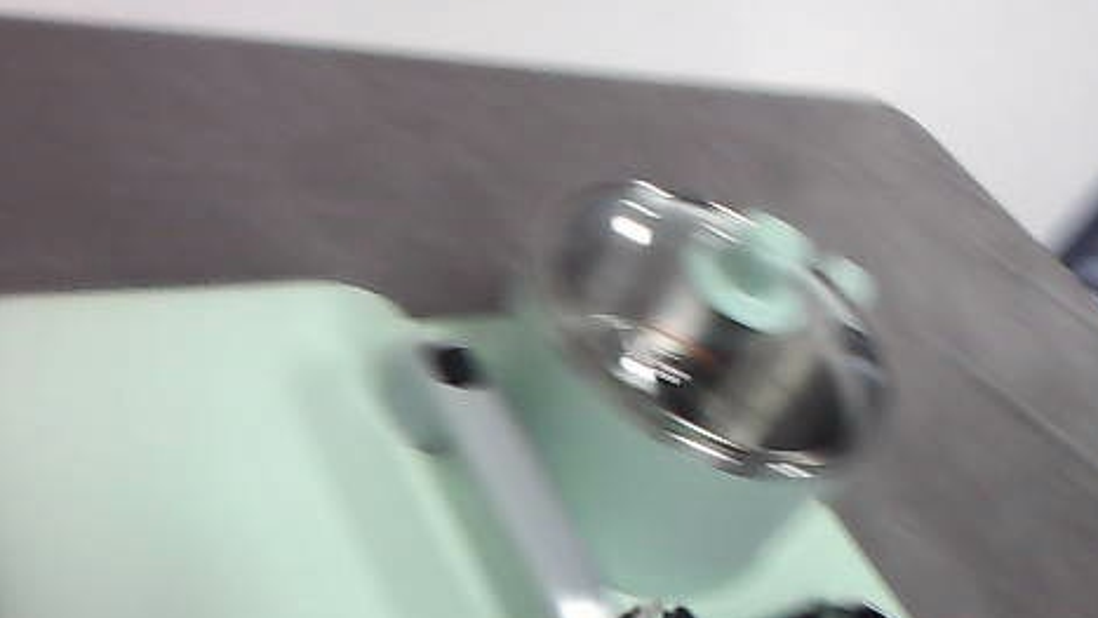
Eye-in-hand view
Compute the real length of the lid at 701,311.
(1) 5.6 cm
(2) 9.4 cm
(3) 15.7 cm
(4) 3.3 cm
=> (3)
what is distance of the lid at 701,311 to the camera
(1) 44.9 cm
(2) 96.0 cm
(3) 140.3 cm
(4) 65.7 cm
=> (1)
